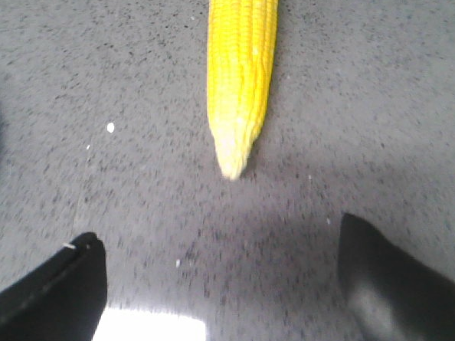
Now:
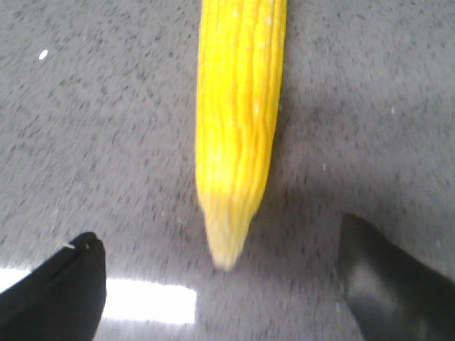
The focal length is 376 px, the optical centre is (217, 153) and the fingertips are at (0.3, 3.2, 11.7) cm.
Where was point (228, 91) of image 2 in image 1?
[232, 37]
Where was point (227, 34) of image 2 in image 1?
out of view
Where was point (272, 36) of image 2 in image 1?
[267, 0]
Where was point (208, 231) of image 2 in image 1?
[218, 150]
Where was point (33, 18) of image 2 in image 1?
[75, 1]
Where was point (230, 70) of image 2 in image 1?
[234, 22]
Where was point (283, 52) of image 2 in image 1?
[276, 14]
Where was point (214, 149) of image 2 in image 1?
[222, 81]
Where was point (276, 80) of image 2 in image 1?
[270, 34]
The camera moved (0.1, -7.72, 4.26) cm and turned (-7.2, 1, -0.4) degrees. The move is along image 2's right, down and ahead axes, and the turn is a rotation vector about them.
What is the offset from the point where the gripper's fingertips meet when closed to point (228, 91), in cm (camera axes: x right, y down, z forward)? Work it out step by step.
Match in image 1: (232, 37)
Lens distortion: small
With the camera's turn undone = (232, 37) rotated by (7.2, -1, 0.4) degrees = (227, -17)
Disparity in y = -17 - 91 = -108 px
Pixels from centre = -17 - 153 = -170 px
Depth = (focal length × move down - pixels from centre × move ahead) / disparity = (376 × (-7.72) - (-170) × 4.26) / (-108) = (-2902.72 - (-724.2)) / (-108) = -2178.52 / (-108) = 20.2 cm
Right of the camera = (x - centre x) × depth / focal length = (228 - 217) × 20.2 / 376 = 0.6 cm
Down from the camera = (y - centre y) × depth / focal length = (91 - 153) × 20.2 / 376 = -3.3 cm
From the fingertips = (right, down, depth) - fingertips = (0.6, -3.3, 20.2) - (0.3, 3.2, 11.7) = (0.3, -6.5, 8.5) cm
Between the fingers? no
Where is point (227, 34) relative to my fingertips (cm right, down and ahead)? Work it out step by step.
Match in image 1: out of view, so can't triangulate
Depth by eye ≈ 20.9 cm
Right of the camera = (x - centre x) × depth / focal length = (227 - 217) × 20.9 / 376 = 0.6 cm
Down from the camera = (y - centre y) × depth / focal length = (34 - 153) × 20.9 / 376 = -6.6 cm
From the fingertips = (right, down, depth) - fingertips = (0.6, -6.6, 20.9) - (0.3, 3.2, 11.7) = (0.3, -9.8, 9.2) cm
Between the fingers? no
